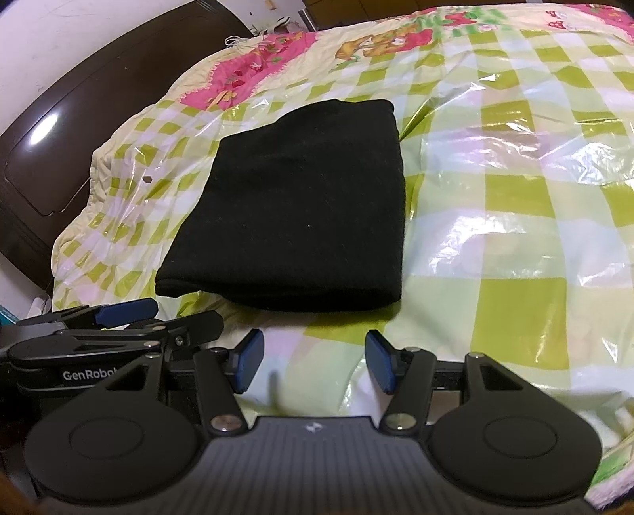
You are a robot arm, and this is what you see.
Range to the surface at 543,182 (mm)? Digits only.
170
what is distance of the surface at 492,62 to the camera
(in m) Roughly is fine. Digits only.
0.30
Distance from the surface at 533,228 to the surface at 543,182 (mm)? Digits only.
49
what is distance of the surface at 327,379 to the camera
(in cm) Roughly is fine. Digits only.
17
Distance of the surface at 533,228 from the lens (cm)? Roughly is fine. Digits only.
16
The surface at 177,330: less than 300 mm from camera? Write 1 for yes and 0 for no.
1
